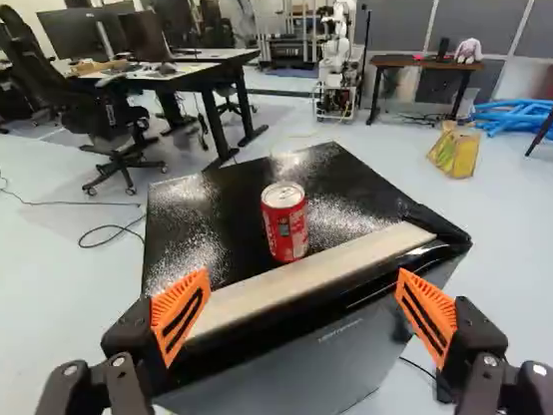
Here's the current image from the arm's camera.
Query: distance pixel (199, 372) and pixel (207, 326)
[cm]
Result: approximately 4.8 cm
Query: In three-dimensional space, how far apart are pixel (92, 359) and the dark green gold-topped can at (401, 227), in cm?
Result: not in the image
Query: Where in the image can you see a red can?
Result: (284, 239)
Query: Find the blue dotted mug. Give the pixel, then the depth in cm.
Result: blue dotted mug not visible
